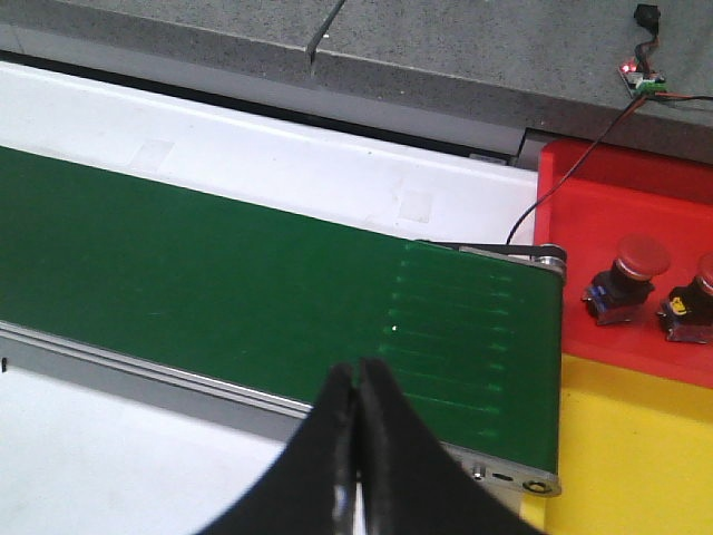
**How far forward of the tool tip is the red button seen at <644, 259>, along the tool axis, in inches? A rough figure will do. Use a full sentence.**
Counting only the direction the gripper points, the red button seen at <644, 259> is ahead of the jaw tips by 11 inches.

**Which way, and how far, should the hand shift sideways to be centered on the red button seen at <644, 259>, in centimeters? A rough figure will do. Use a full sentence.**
Relative to the jaws, the side-to-side position of the red button seen at <644, 259> is 21 centimeters right.

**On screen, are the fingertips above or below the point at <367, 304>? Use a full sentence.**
In the frame, the fingertips are below the point at <367, 304>.

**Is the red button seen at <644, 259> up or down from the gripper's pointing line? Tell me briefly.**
Move down.

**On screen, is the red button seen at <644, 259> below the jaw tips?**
No.

